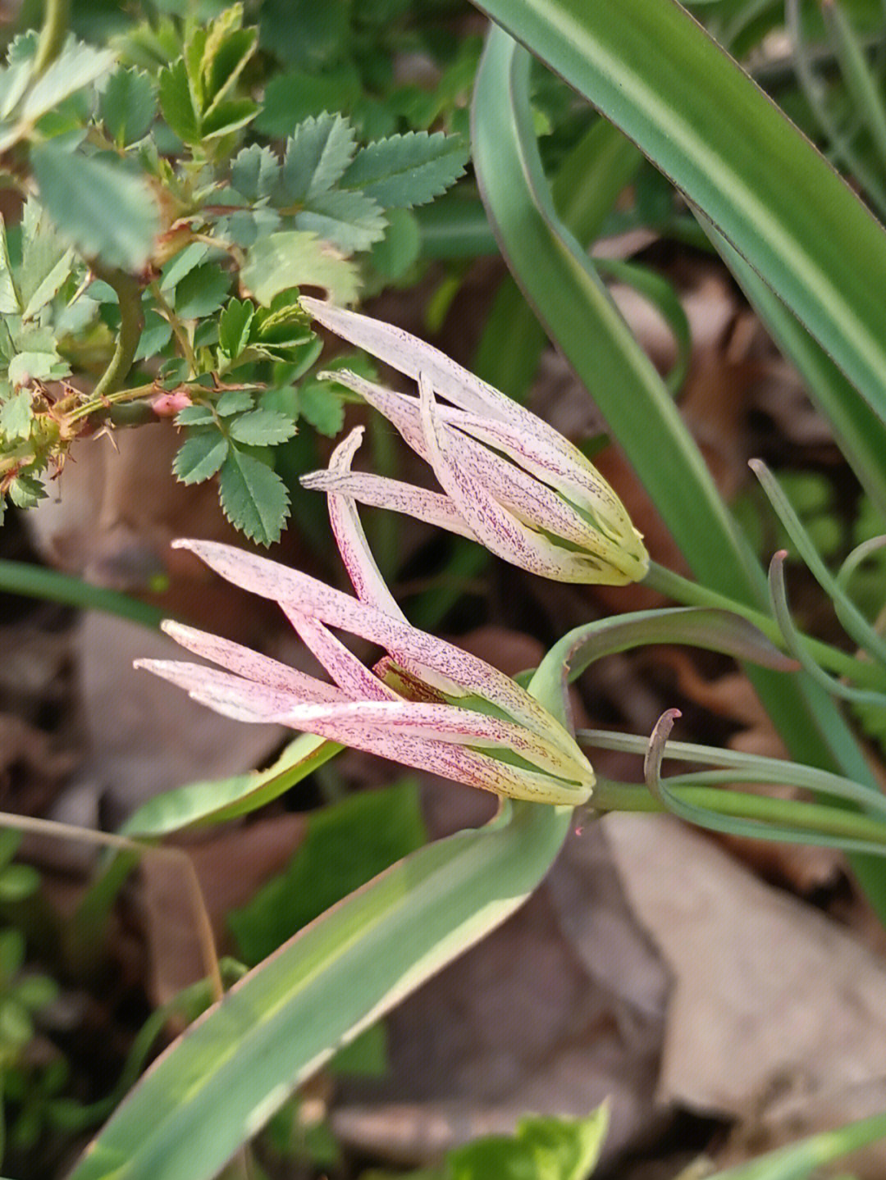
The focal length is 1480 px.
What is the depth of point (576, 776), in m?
0.158
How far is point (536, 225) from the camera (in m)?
0.184
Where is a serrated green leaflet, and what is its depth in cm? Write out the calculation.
Pixel: (407, 168)
Edge pixels: (341, 183), (468, 155)
Size in the image = sqrt((468 - 341)^2 + (183 - 155)^2) = 130 px
True size ≈ 1.4 cm
Distance from the camera = focal length * true size / size in the image = 1480 * 1.4 / 130 = 15.9 cm
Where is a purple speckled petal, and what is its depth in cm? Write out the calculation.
Pixel: (366, 734)
Edge pixels: (139, 663), (586, 798)
Size in the image = sqrt((586 - 139)^2 + (798 - 663)^2) = 467 px
True size ≈ 4.7 cm
Distance from the camera = focal length * true size / size in the image = 1480 * 4.7 / 467 = 14.9 cm
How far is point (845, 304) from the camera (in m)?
0.166
